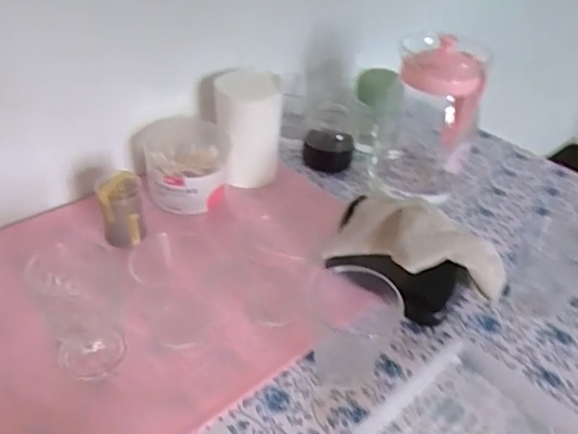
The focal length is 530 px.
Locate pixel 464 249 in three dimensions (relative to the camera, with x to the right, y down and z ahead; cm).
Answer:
(16.4, 3.1, 49.8)

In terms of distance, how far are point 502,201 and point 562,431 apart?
352 mm

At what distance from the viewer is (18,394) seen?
431 millimetres

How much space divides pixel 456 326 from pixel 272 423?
217mm

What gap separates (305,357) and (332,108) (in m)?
0.389

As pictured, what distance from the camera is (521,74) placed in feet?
4.929

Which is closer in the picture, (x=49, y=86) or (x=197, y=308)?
(x=49, y=86)

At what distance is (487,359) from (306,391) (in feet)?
0.584

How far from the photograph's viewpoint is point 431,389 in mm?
470

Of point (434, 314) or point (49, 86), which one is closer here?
point (49, 86)

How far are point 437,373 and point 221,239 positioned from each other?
0.259 metres

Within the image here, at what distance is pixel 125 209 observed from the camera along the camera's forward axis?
546 mm

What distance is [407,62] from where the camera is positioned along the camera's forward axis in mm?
634

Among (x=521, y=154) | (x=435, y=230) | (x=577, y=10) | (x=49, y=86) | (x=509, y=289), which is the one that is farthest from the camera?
(x=577, y=10)

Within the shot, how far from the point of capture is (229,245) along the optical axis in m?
0.572

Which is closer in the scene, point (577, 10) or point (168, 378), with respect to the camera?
point (168, 378)

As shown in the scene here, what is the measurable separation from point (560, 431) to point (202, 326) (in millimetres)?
324

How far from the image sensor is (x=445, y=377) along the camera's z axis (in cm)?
47.9

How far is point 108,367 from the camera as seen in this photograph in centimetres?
45.7

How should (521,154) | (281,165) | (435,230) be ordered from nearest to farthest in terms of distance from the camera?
(435,230)
(281,165)
(521,154)

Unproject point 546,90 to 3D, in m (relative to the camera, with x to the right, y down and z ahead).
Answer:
(0.775, -0.381, 1.602)

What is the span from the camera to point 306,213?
0.606 meters

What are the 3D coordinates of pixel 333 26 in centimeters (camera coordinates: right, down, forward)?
(8.0, -34.4, 95.8)
